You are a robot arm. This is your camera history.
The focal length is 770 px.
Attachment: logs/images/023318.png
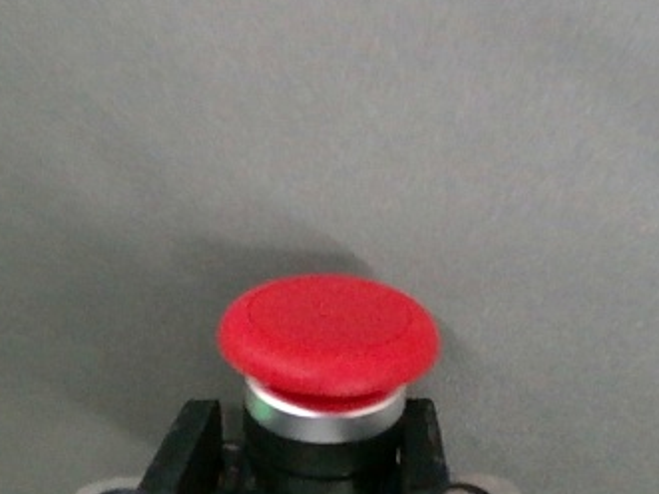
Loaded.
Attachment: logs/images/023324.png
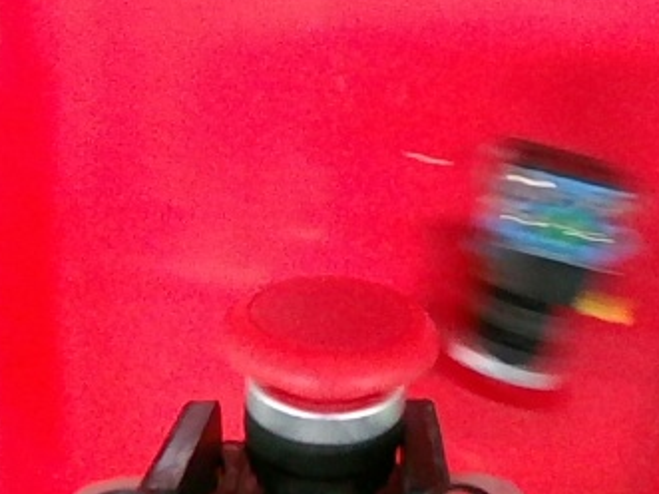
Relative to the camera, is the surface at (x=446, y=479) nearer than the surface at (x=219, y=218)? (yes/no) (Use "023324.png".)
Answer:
yes
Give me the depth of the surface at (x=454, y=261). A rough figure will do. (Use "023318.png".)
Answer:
The surface at (x=454, y=261) sits about 16cm away.
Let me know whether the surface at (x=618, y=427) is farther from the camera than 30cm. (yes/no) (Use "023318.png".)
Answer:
no
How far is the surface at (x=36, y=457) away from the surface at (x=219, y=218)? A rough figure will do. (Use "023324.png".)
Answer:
The distance is about 11cm.
